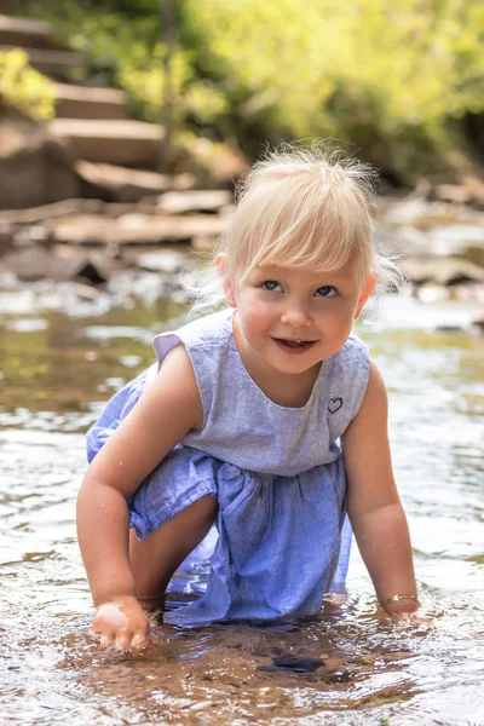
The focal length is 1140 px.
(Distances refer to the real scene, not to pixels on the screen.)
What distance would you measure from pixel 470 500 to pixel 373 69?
60.5 feet

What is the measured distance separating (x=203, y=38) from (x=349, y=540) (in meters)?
15.7

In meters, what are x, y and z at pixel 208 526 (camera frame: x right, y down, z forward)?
(-0.06, 0.30, 2.07)

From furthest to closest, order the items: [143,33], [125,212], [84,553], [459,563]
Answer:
[143,33] → [125,212] → [459,563] → [84,553]

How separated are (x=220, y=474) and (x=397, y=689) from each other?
0.57 meters

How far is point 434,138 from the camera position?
71.2 feet

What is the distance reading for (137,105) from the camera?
14391 millimetres

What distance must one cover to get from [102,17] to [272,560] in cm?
1541

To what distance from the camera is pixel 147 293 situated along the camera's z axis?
7090mm

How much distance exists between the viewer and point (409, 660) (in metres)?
1.76

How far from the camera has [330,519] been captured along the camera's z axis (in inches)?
82.0

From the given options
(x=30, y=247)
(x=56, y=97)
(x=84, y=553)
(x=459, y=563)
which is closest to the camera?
(x=84, y=553)

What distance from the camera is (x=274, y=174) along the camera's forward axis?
199 centimetres

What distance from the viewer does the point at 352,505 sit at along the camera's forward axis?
84.7 inches

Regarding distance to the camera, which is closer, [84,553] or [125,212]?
[84,553]

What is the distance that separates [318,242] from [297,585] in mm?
617

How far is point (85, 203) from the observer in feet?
33.1

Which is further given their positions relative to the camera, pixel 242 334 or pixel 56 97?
pixel 56 97

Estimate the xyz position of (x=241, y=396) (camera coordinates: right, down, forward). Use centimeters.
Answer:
(0, 6, 206)

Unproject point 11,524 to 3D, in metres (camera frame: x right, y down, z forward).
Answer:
(-0.50, 0.35, 2.50)

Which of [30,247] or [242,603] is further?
[30,247]

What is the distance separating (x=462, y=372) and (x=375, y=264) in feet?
8.81

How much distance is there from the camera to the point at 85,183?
11.0 metres
